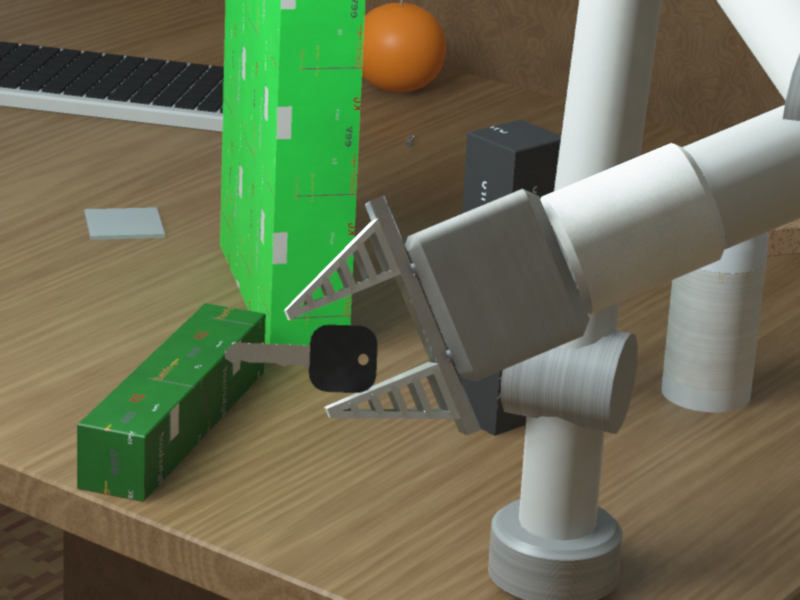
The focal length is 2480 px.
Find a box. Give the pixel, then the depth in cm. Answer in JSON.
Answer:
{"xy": [167, 404], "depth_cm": 144.1}

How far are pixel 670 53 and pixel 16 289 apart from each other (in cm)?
67.2

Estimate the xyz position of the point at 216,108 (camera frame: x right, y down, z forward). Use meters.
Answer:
(-0.149, -0.155, 2.016)

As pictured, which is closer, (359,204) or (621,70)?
(621,70)

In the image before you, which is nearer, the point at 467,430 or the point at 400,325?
the point at 467,430

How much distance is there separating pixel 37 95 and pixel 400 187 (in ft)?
1.08

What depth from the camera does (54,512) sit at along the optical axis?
1.44 metres

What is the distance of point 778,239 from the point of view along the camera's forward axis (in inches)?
71.54

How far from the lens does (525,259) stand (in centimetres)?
90.1

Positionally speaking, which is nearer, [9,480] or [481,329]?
[481,329]

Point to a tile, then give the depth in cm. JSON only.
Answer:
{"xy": [124, 223], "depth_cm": 180.9}

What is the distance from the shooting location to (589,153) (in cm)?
126.8

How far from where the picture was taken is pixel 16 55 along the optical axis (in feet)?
6.95

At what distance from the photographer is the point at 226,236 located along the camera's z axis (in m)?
1.75

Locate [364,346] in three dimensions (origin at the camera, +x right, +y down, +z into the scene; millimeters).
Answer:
(-13, 17, 913)

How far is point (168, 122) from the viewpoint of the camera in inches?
79.39

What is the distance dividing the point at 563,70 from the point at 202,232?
19.28 inches

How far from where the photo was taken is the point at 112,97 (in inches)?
79.89

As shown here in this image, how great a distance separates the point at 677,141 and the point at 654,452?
0.59 m
